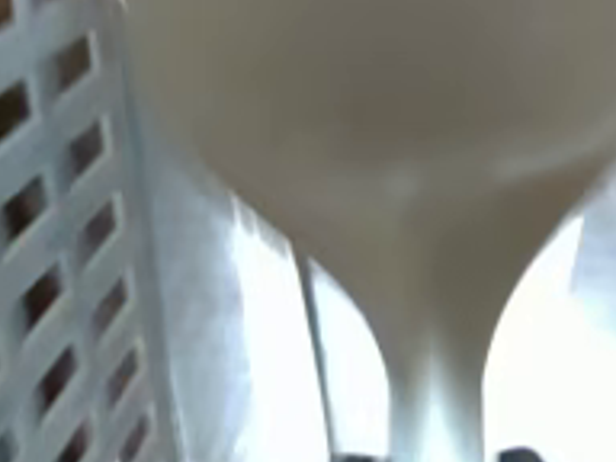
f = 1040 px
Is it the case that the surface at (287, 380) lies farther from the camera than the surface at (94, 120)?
Yes
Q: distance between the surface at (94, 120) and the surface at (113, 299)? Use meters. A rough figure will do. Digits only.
0.03
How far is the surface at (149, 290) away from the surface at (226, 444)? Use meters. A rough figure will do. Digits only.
0.04
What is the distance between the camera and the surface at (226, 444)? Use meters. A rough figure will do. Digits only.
0.20
